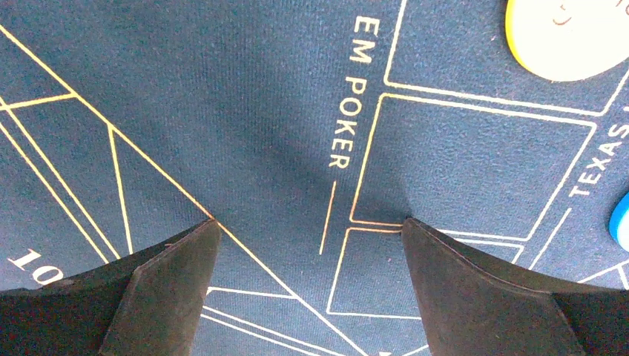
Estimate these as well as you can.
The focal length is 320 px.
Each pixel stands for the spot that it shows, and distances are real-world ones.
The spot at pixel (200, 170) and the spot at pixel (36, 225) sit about 8.6 centimeters from each other.
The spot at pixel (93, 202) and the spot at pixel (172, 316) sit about 7.5 centimeters from each other.
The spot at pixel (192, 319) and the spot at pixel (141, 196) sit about 5.8 centimeters from each other.
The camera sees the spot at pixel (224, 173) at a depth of 13.4 centimeters.
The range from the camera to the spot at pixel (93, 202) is 14.0 centimeters.
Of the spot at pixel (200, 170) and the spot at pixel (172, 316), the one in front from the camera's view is the spot at pixel (172, 316).
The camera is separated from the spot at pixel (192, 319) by 11.7 centimeters.
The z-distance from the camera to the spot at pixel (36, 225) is 14.6 centimeters.
